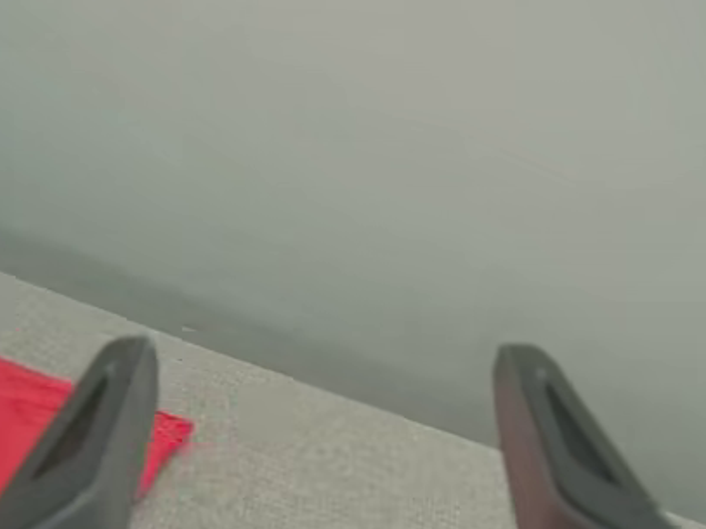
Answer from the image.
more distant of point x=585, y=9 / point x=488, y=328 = point x=488, y=328
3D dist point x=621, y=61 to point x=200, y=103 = 24.6cm
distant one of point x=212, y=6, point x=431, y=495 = point x=212, y=6
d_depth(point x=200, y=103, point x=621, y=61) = 9.8cm
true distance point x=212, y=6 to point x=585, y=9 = 20.2cm
